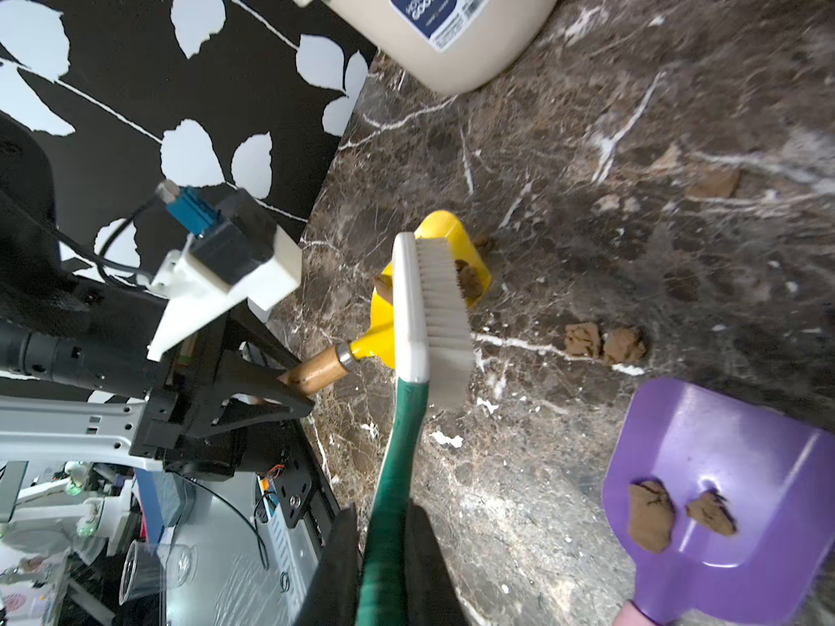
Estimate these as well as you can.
The hand-frame displacement from the fingertips to the green-handled brush is 18mm to the right, 27mm up and 33mm forward.
From the hand's current position, the purple trowel is to the right.
The forward distance from the fingertips along the approach axis to the purple trowel is 58mm.
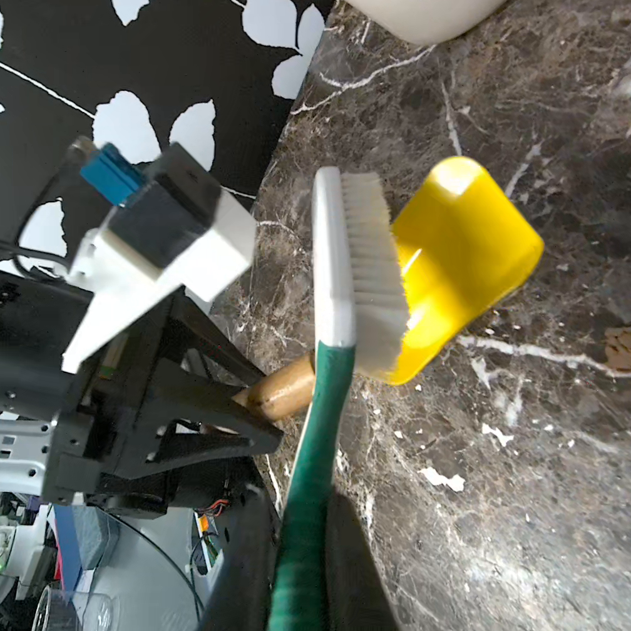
The hand-frame displacement from the fingertips to the green-handled brush is 20mm to the right, 25mm up and 40mm forward.
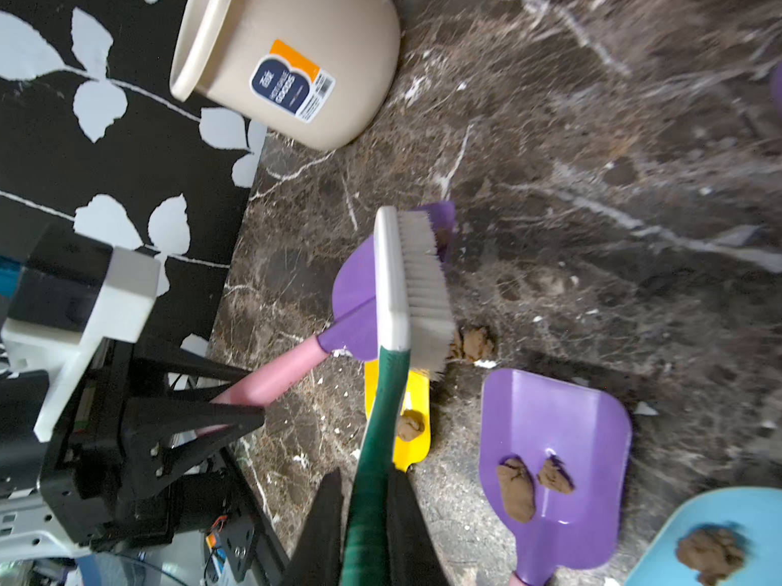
The hand-frame displacement from the fingertips to the brush seen at (413, 317) is 18mm to the right, 25mm up and 44mm forward.
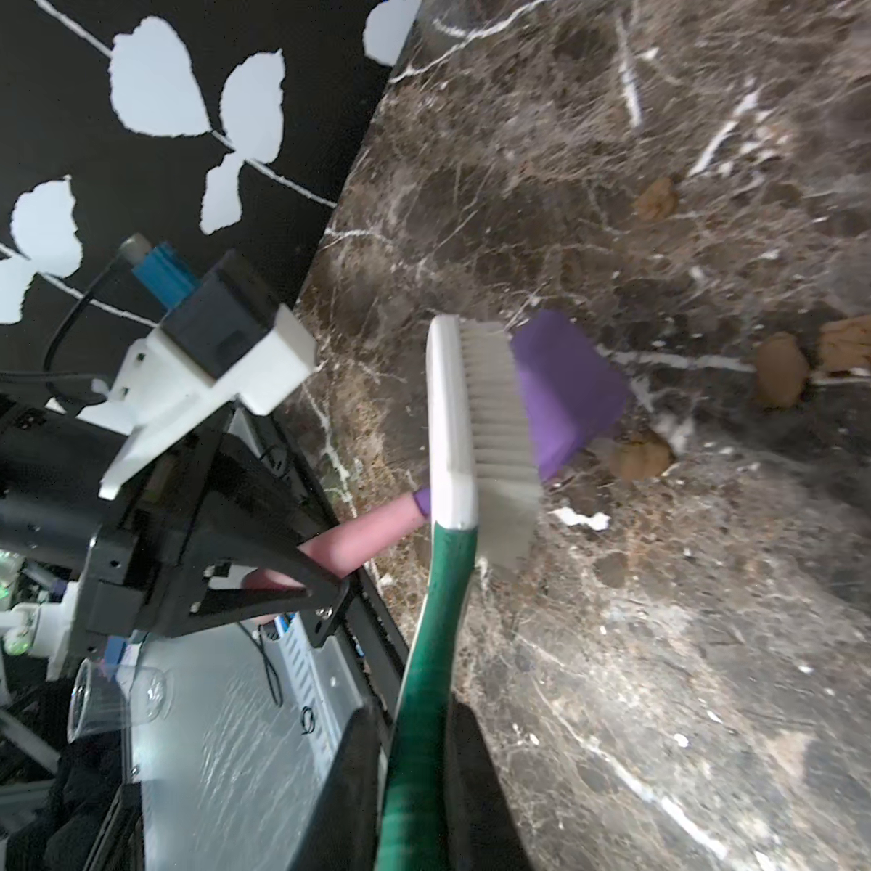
The hand-frame displacement from the fingertips to the brush seen at (486, 488) is 19mm to the right, 27mm up and 38mm forward.
